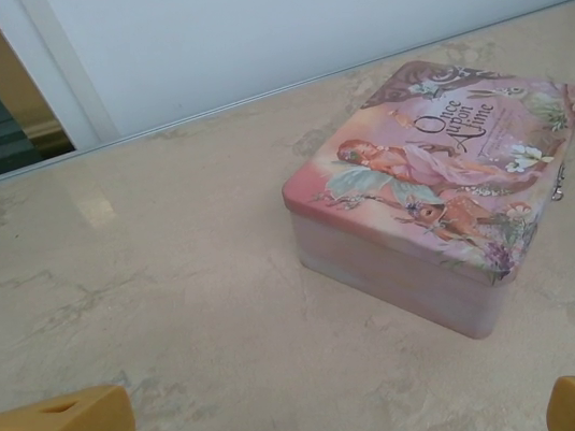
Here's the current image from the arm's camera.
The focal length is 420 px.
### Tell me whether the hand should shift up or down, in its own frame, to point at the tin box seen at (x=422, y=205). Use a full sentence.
In the gripper's frame, the vertical direction toward the tin box seen at (x=422, y=205) is down.

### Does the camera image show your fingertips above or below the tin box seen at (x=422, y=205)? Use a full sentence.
In the camera image, the fingertips are below the tin box seen at (x=422, y=205).

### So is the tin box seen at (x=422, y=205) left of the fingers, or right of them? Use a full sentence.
With respect to the fingers, the tin box seen at (x=422, y=205) is located on the right.

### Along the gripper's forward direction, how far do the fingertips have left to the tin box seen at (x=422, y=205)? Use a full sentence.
Ignoring sideways offset, the tin box seen at (x=422, y=205) is ahead of the fingertips along the gripper's pointing direction by 20.9 cm.

